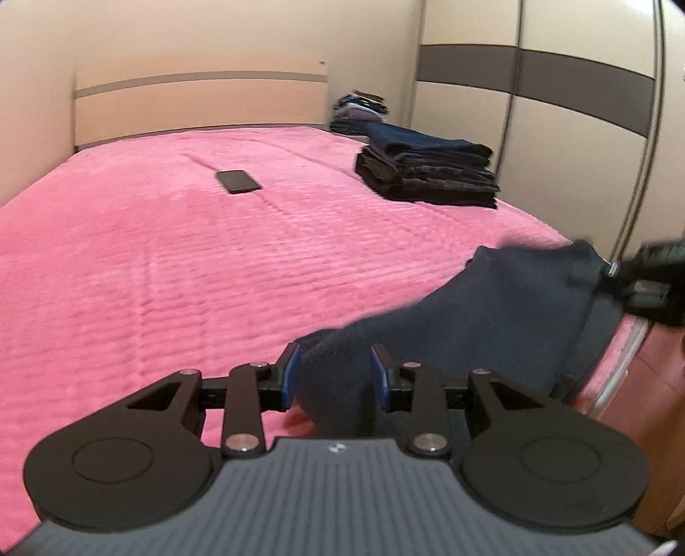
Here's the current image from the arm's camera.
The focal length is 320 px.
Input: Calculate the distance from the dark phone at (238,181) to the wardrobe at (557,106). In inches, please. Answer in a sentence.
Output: A string stretched from the dark phone at (238,181) to the wardrobe at (557,106) would measure 62.8 inches.
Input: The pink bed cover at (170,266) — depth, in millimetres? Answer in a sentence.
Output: The depth of the pink bed cover at (170,266) is 388 millimetres.
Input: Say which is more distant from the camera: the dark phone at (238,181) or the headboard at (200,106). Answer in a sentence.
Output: When the dark phone at (238,181) and the headboard at (200,106) are compared by camera distance, the farther is the headboard.
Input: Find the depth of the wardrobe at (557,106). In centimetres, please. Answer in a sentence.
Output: Seen from the camera, the wardrobe at (557,106) lies at a depth of 119.6 centimetres.
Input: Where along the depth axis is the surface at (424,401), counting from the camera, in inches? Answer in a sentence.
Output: The estimated depth of the surface at (424,401) from the camera is 3.1 inches.
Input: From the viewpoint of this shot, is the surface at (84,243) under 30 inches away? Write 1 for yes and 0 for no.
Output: 1
